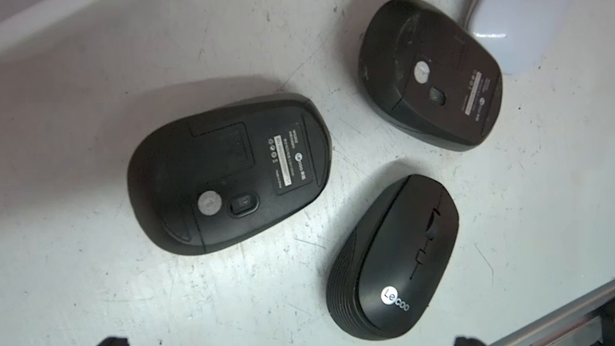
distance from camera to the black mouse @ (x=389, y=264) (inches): 7.4
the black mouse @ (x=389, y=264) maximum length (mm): 95
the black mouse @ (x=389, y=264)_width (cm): 5.7
